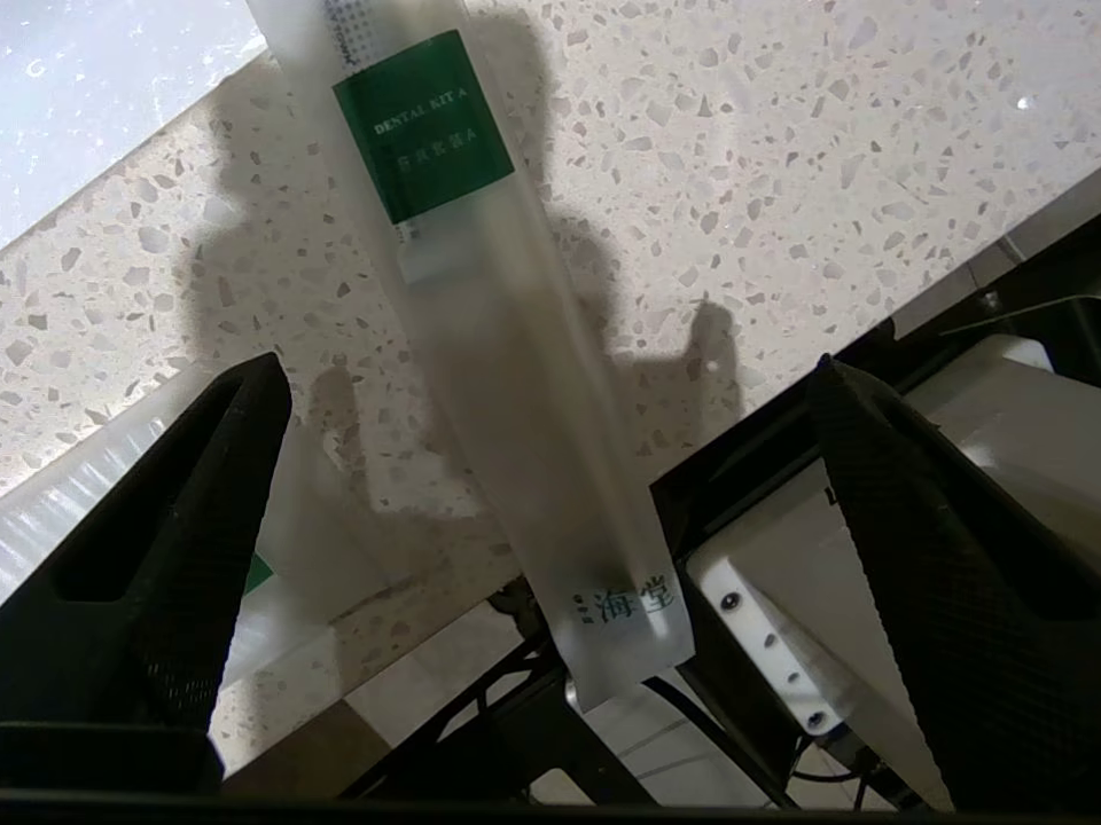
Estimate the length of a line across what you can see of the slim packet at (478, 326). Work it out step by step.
Physical span ~ 3.7 cm
Edge pixels: (415, 356), (569, 285)
Span in the image = sqrt((569 - 415)**2 + (356 - 285)**2) = 170 px
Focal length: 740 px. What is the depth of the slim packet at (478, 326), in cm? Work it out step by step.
Distance from the camera = focal length * physical span / span in the image = 740 * 3.7 / 170 = 16.1 cm
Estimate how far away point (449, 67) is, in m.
0.14
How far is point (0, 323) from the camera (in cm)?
15.2
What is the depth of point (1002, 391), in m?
0.32
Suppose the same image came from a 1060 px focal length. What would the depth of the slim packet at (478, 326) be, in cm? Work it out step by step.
Distance from the camera = focal length * physical span / span in the image = 1060 * 3.7 / 170 = 23.1 cm
